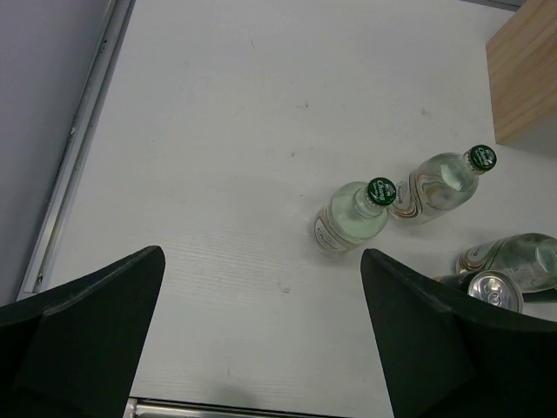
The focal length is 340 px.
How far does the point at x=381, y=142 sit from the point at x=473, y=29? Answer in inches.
Approximately 12.1 in.
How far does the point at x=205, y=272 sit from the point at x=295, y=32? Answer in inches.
Approximately 16.2 in.
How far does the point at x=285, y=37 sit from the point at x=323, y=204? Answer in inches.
Approximately 11.4 in.
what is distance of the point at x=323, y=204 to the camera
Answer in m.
Approximately 0.475 m.
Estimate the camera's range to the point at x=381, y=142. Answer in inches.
Approximately 20.2 in.
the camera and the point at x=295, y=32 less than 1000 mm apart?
Yes.
